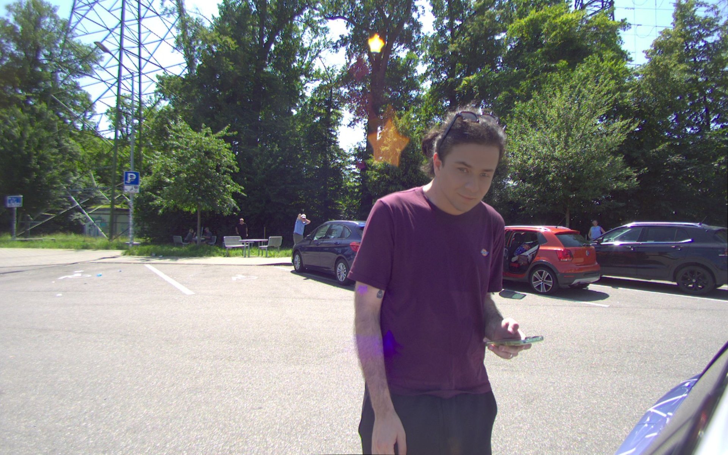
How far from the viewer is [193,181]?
18185mm

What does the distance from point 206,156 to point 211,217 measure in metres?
11.0

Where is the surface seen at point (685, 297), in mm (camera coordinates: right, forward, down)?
(6798, 7838, 1479)

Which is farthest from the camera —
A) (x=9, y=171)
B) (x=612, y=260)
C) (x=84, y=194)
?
(x=84, y=194)

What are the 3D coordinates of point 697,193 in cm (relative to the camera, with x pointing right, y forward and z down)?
(1776, 1977, -149)

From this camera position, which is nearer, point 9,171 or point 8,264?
point 8,264

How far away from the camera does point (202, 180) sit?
17997mm

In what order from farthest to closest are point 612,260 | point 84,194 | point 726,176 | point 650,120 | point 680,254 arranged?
point 84,194
point 650,120
point 726,176
point 612,260
point 680,254

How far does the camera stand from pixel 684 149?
2043cm

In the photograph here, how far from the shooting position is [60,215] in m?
44.4

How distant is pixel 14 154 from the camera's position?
26.3m

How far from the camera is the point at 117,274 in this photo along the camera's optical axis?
10722 millimetres

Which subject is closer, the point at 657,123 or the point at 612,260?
the point at 612,260

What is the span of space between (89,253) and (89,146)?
149 ft

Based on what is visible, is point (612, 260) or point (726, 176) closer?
point (612, 260)

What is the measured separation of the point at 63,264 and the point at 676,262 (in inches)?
719

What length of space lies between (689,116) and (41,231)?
60.7 meters

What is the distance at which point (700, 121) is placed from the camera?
23.0 metres

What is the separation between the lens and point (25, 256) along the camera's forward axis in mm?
15326

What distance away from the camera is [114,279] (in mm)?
9814

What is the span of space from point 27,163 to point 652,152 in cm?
3968

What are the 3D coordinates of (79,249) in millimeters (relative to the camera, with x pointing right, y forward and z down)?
(-14383, 19385, 1317)

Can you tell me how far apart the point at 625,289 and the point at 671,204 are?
14.3 m
